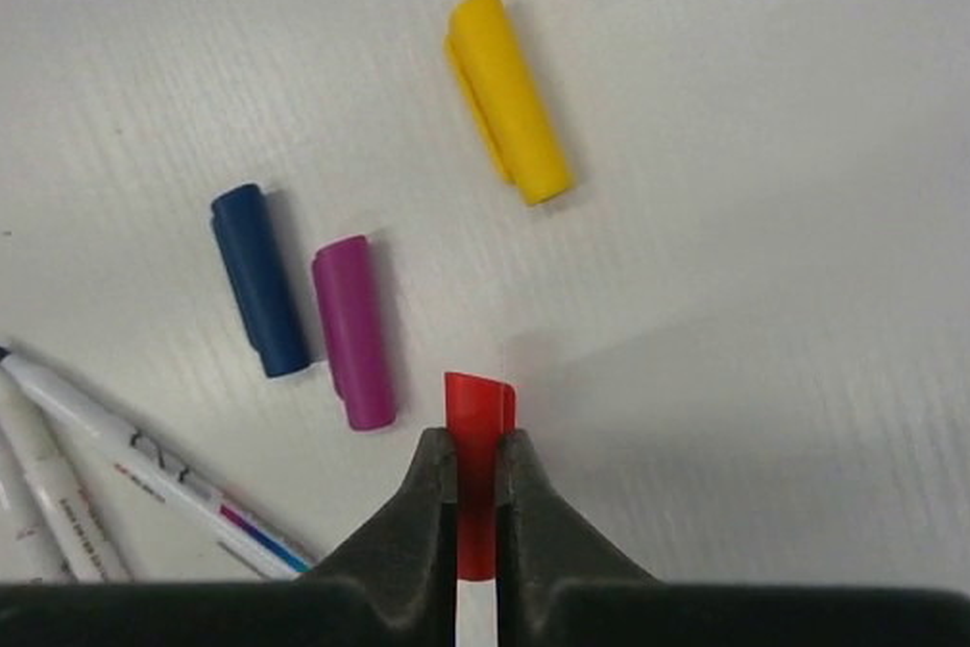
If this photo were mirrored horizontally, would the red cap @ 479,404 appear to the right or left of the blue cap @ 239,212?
left
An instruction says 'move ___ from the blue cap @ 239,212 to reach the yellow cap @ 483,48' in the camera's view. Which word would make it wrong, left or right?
left
